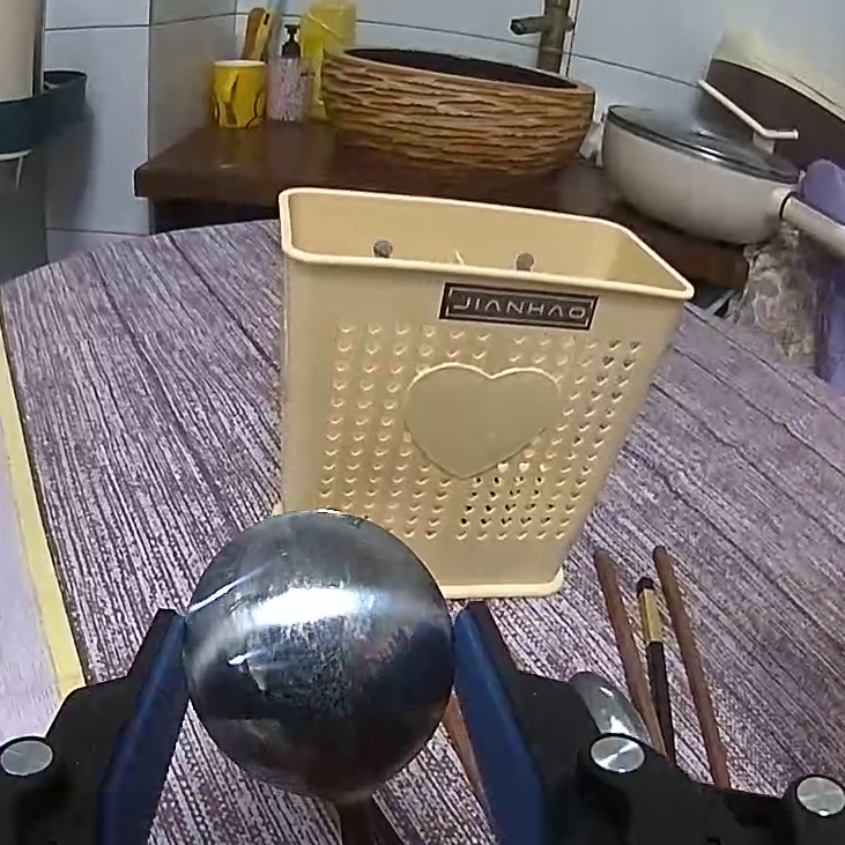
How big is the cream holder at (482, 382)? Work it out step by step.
Actual size ≈ 16.5 cm
Edges: (452, 595), (490, 206)
Size in pixels = √((490 - 452)² + (595 - 206)²) = 391 px
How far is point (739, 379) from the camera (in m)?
0.501
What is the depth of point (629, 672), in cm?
27.1
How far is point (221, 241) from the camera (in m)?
0.617
